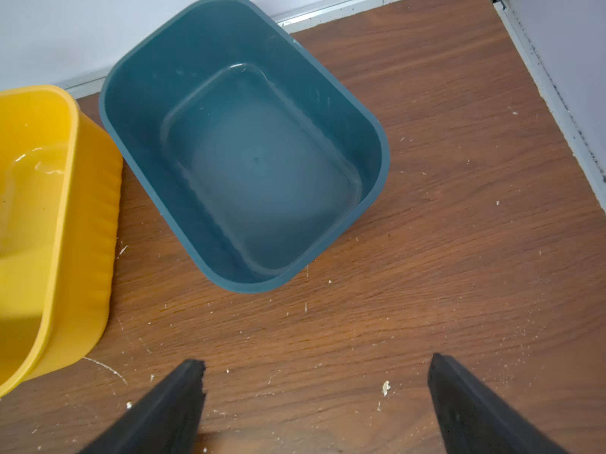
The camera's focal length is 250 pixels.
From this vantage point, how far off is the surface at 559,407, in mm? Somewhere near 191 mm.
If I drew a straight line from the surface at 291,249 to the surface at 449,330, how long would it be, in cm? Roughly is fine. Around 15 cm.
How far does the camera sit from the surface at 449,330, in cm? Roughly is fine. Roughly 21 cm from the viewpoint.
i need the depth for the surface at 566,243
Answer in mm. 220 mm or so.
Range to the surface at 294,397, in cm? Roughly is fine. Looks like 21 cm.
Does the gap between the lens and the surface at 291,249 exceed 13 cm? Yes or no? yes
